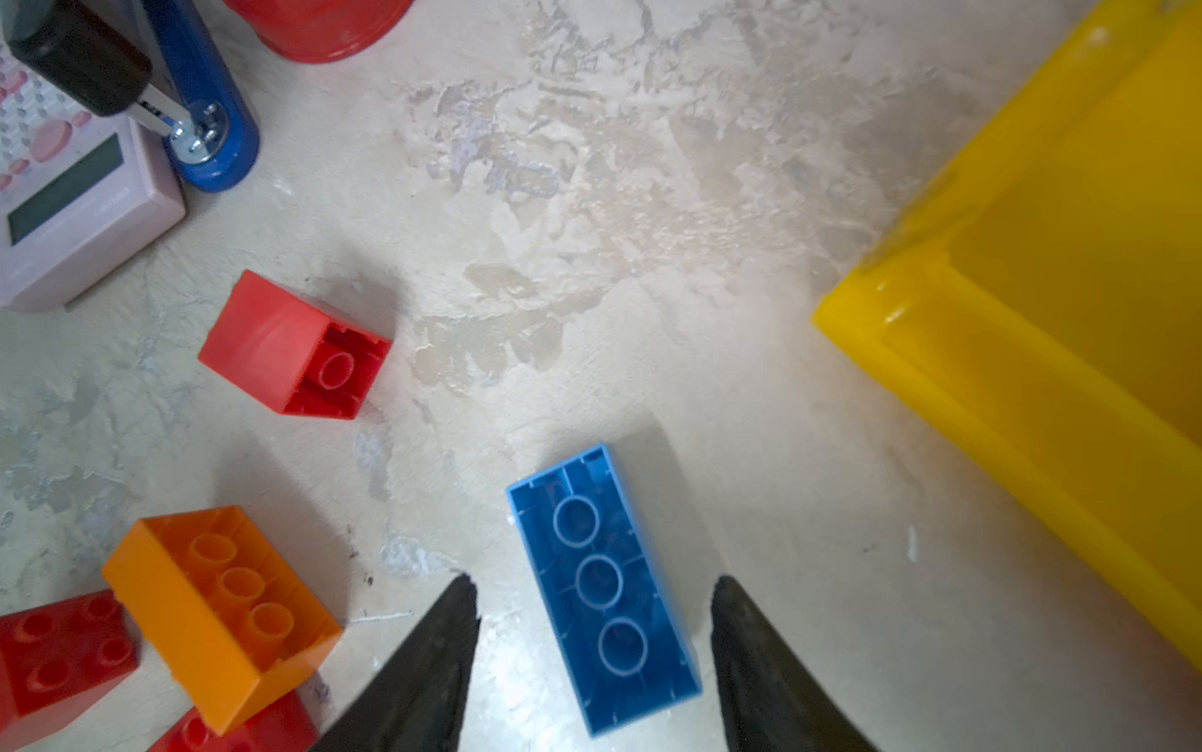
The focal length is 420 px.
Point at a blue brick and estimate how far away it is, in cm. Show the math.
Pixel: (601, 584)
Opposite edges: (545, 608), (656, 570)
Span in the image = sqrt((656 - 545)^2 + (608 - 570)^2) = 117 px
True span: about 3.4 cm
Depth = focal length * true span / span in the image = 420 * 3.4 / 117 = 12.2 cm
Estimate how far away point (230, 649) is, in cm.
12.1
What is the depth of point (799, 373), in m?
0.14
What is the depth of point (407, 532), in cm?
15.2
